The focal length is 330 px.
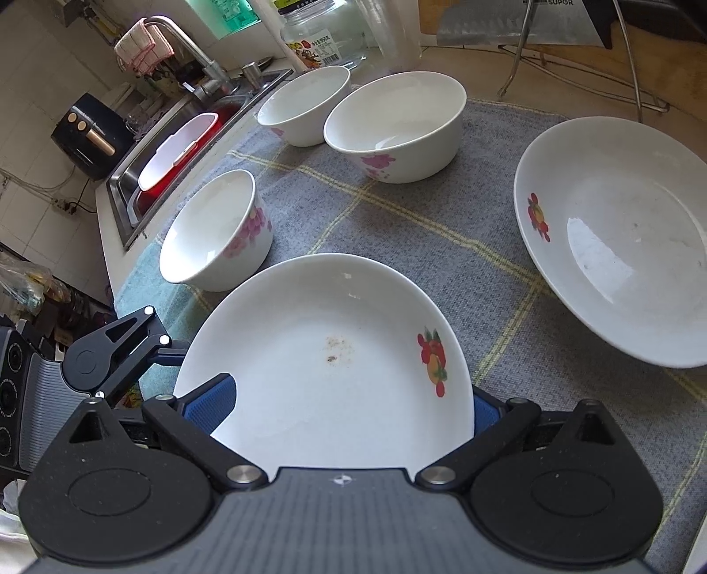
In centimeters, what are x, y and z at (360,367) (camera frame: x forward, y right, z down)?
(15.7, 0.8, 3.2)

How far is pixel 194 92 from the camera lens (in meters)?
0.55

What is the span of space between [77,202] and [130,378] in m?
1.79

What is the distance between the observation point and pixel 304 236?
0.26m

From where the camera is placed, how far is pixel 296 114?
330mm

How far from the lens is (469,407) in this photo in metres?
0.10

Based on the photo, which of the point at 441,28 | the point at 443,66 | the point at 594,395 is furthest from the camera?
the point at 443,66

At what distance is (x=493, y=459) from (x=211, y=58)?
107.0 cm

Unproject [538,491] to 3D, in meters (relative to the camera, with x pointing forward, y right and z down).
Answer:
(0.045, 0.036, 0.035)

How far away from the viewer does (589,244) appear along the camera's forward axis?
154mm

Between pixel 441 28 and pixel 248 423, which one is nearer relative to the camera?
pixel 248 423

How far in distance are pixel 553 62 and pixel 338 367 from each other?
15.11 inches

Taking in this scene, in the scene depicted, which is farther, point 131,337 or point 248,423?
point 131,337

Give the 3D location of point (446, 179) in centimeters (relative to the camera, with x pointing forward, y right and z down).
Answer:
(22.4, 7.7, -9.1)

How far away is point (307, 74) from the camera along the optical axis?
0.31 meters

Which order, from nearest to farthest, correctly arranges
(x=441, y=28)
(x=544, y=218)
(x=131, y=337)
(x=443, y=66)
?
(x=544, y=218), (x=131, y=337), (x=441, y=28), (x=443, y=66)

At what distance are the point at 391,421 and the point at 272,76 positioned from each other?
24.28 inches

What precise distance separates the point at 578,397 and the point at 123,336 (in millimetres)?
278

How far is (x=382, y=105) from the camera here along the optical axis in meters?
0.24

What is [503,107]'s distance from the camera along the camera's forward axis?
230 millimetres

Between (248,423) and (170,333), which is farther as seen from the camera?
(170,333)

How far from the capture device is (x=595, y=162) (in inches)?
6.36
